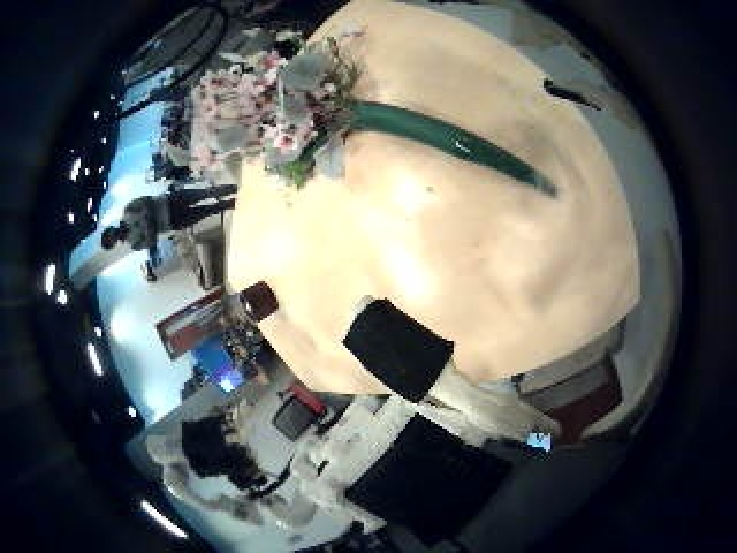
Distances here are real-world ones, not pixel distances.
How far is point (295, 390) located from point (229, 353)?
92.1 centimetres

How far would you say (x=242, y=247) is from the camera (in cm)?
54.2

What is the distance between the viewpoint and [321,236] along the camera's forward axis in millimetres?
329

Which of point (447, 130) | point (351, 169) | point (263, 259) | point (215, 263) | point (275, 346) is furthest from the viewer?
point (215, 263)

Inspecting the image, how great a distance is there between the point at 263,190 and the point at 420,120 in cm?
38.3

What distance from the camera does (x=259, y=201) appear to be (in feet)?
1.30

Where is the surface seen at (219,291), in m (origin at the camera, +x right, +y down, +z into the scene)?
(-3.354, 0.453, 3.339)

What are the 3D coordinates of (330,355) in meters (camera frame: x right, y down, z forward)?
(-0.100, 0.260, 0.503)

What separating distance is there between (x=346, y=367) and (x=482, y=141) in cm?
57.9

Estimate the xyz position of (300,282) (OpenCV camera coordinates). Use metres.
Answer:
(-0.158, 0.026, 0.427)

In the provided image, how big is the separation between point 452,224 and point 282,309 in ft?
1.81

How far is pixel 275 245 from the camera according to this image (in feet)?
1.40

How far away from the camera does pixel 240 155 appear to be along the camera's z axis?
7.50 inches

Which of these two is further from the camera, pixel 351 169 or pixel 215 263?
pixel 215 263

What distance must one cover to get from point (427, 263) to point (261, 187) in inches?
16.58

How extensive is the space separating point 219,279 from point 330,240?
403.6 centimetres

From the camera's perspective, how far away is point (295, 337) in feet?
1.91

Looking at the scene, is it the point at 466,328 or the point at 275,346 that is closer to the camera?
the point at 466,328

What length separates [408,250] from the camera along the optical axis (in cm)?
25.1

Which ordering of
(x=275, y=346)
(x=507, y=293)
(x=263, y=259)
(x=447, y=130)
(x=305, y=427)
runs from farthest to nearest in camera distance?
(x=305, y=427) → (x=275, y=346) → (x=263, y=259) → (x=507, y=293) → (x=447, y=130)

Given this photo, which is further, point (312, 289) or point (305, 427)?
point (305, 427)

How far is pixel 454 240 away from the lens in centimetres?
21.1

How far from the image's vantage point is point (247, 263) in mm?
569
